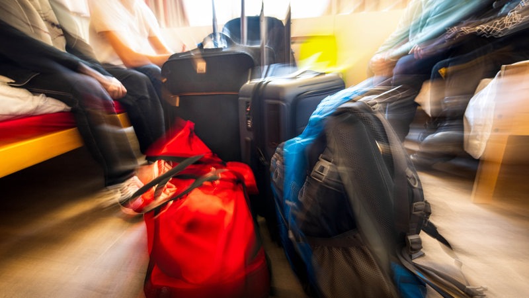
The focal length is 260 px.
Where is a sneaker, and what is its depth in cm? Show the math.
Location: (123, 195)
Edge pixels: (98, 195), (141, 196)
Size in pixels = √((141 − 98)² + (196 − 195)²) = 43 px
Real size ≈ 21.0 cm
Depth = focal length × real size ÷ size in pixels = 260 × 21.0 ÷ 43 = 127.0 cm
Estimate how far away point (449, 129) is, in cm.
142.0
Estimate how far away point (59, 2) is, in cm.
112.9
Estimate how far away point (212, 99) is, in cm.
129.6
